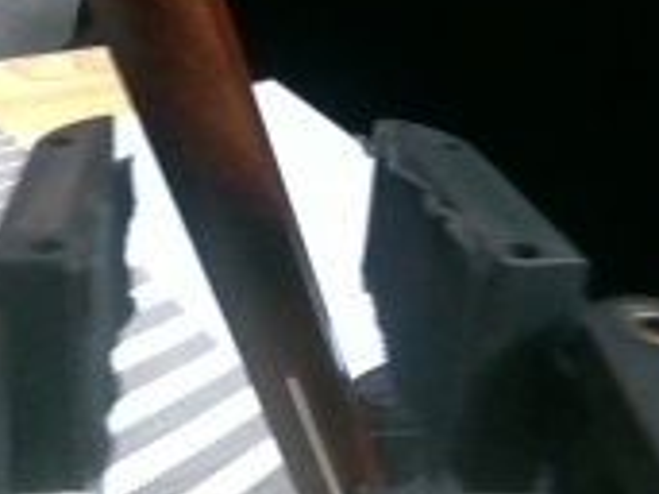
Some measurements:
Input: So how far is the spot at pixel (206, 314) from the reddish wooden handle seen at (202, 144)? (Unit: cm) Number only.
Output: 31.5
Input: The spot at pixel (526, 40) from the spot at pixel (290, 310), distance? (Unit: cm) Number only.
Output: 101.0
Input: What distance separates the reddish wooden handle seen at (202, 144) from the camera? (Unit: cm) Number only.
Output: 7.9
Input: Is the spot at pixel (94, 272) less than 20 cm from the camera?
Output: Yes
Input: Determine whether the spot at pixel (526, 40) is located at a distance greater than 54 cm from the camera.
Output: Yes
